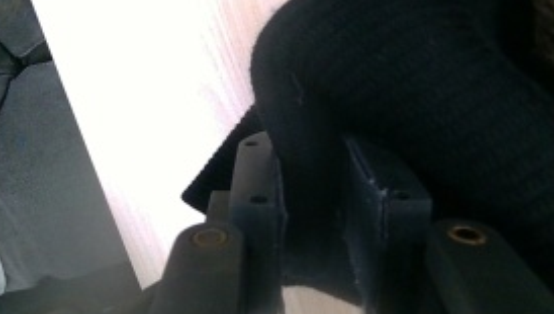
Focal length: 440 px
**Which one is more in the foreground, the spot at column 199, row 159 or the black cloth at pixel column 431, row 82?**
The black cloth at pixel column 431, row 82.

